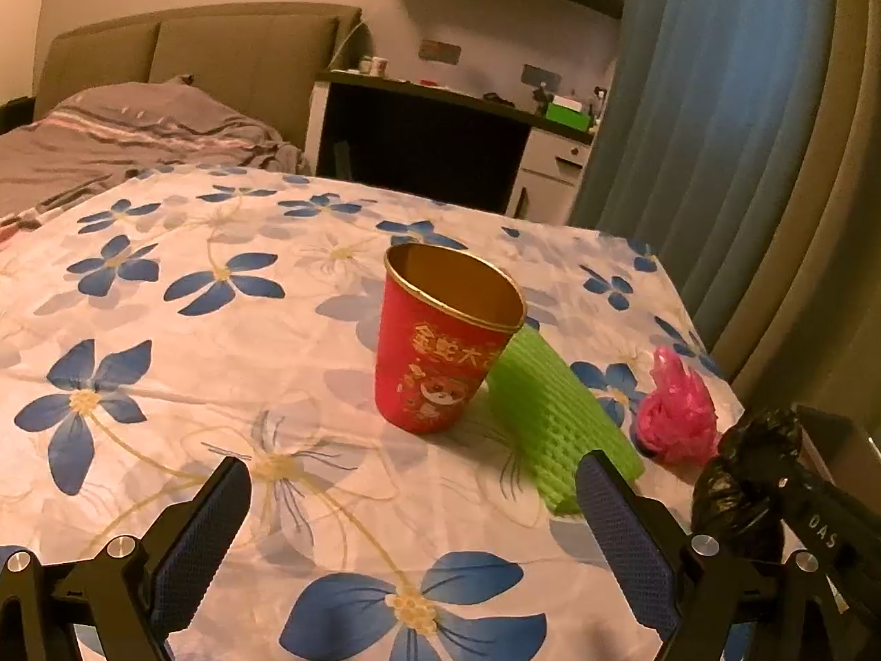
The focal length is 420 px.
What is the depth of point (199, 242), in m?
0.350
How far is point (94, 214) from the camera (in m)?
0.368
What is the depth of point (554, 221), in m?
1.337
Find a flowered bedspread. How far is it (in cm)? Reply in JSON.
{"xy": [401, 624], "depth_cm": 13.8}
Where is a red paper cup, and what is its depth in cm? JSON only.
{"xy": [451, 309], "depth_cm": 17.5}
